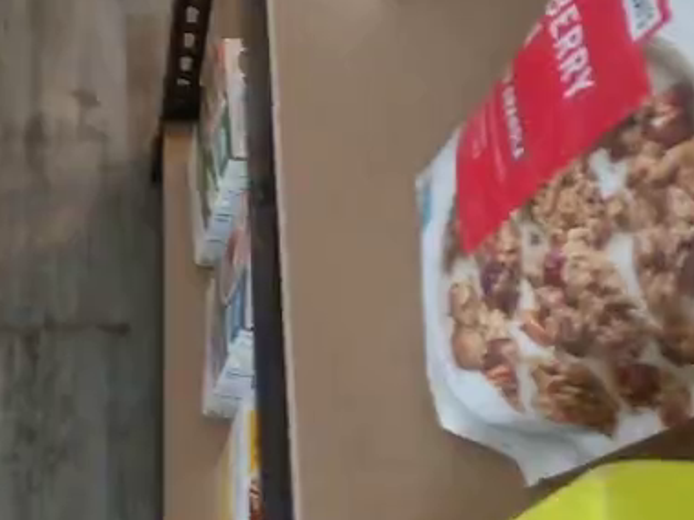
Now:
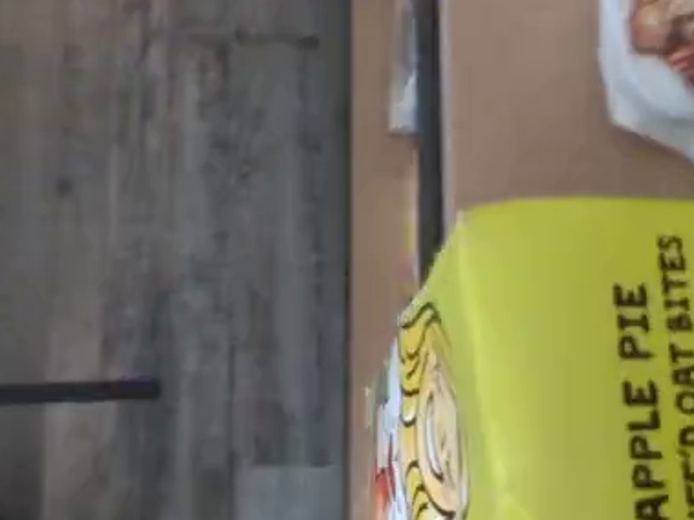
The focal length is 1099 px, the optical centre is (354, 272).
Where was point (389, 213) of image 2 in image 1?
[202, 500]
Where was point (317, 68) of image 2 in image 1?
[128, 356]
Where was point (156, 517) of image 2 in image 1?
out of view
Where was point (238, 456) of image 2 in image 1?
out of view
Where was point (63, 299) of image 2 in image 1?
out of view
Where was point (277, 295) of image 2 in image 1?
out of view
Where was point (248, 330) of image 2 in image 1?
out of view
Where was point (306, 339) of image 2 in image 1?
out of view
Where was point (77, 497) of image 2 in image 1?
out of view
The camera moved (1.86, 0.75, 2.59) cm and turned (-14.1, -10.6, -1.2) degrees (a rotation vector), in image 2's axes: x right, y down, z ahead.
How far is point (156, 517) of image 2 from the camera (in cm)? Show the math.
In image 1: out of view, so can't triangulate
Depth by eye ≈ 99.1 cm
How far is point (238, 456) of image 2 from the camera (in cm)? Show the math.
In image 1: out of view, so can't triangulate
Depth by eye ≈ 100.7 cm
